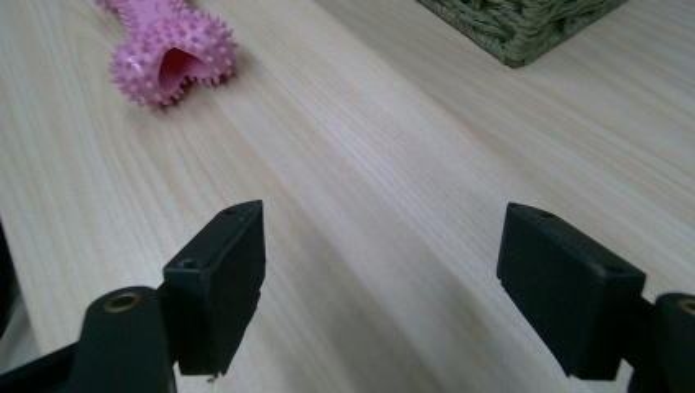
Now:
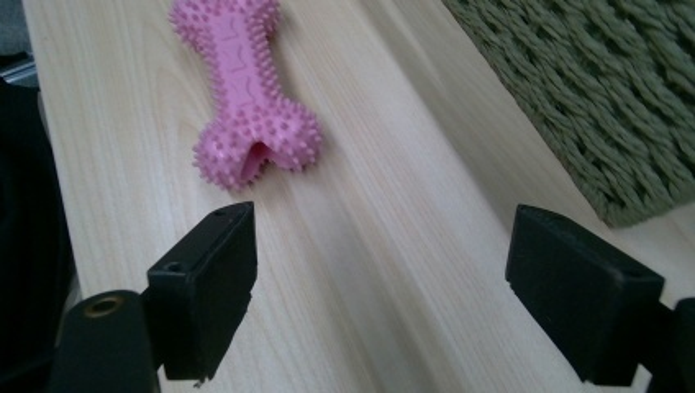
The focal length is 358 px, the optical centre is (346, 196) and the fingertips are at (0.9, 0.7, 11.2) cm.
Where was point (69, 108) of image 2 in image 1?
out of view
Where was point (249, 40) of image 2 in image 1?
out of view
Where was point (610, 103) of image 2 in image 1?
out of view
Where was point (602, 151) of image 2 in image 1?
out of view
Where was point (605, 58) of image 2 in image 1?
out of view
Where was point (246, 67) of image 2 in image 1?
out of view
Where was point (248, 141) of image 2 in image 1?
[160, 45]
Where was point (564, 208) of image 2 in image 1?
[472, 65]
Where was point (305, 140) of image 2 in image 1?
[216, 37]
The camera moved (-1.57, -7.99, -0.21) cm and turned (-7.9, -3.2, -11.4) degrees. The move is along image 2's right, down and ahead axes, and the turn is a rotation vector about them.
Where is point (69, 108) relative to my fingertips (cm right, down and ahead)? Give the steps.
Match in image 1: out of view, so can't triangulate
Depth by eye ≈ 20.1 cm
Right of the camera ≈ -15.8 cm
Down from the camera ≈ -5.0 cm
From the fingertips = (right, down, depth) − fingertips = (-15.8, -5.0, 20.1) − (0.9, 0.7, 11.2) = (-16.7, -5.7, 8.9) cm
Between the fingers? no
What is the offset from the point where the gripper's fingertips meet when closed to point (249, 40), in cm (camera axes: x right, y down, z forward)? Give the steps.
Match in image 1: out of view, so can't triangulate
Depth by eye ≈ 17.5 cm
Right of the camera = (x − centre x) × depth ÷ focal length = (249 − 346) × 17.5 ÷ 358 = -4.7 cm
Down from the camera = (y − centre y) × depth ÷ focal length = (40 − 196) × 17.5 ÷ 358 = -7.6 cm
From the fingertips = (right, down, depth) − fingertips = (-4.7, -7.6, 17.5) − (0.9, 0.7, 11.2) = (-5.6, -8.3, 6.3) cm
Between the fingers? no
